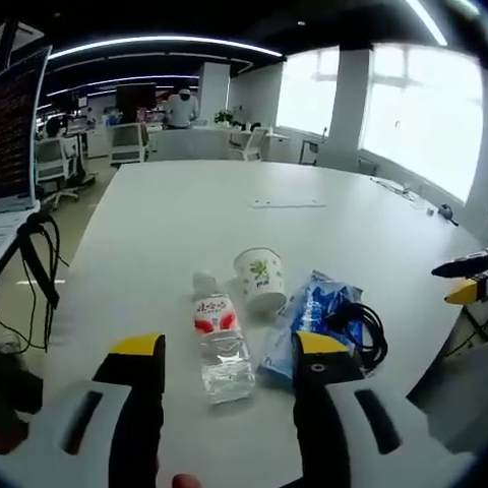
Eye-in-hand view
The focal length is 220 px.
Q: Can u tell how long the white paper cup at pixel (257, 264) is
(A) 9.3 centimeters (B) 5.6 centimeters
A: A
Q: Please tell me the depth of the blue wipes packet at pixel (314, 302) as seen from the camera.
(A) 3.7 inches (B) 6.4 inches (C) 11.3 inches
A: C
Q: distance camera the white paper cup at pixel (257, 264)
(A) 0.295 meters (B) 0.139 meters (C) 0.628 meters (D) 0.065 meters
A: A
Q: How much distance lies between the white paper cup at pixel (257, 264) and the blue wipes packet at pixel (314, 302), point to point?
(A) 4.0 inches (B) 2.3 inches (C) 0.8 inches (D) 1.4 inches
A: A
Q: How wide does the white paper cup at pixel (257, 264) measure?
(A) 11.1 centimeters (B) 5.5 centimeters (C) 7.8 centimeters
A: B
